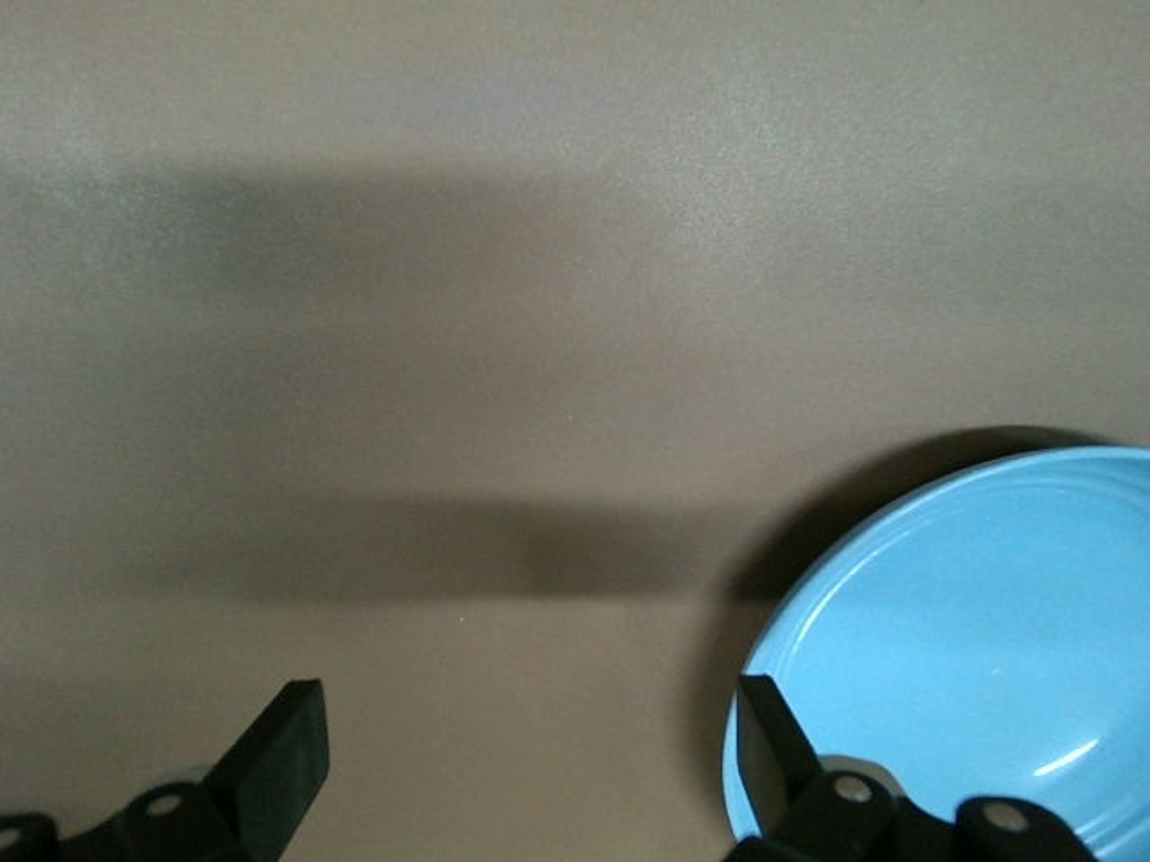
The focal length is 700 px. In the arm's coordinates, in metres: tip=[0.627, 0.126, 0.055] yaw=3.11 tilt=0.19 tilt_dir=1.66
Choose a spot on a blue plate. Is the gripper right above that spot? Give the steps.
Blue plate: at (971, 629)
Spot straight below the gripper: (538, 569)
Gap right in the picture: about 0.143 m
Gap up in the picture: about -0.025 m
Picture right, in the arm's axes = (cos(yaw), sin(yaw)) = (cos(3.11), sin(3.11)) = (-1.000, 0.032)
Picture up, in the arm's axes = (-sin(yaw), cos(yaw)) = (-0.032, -1.000)
Move = gap right * picture right + gap up * picture up = 0.143 * (-1.000, 0.032) + (-0.025) * (-0.032, -1.000) = (-0.142, 0.030) m
Goal = tip + move = (0.627, 0.126) + (-0.142, 0.030) = (0.485, 0.156) m
Length of the move = sqrt((-0.142)^2 + 0.030^2) = 0.145 m
Lined up (within 0.02 m)? 0.145 >= 0.02, so no
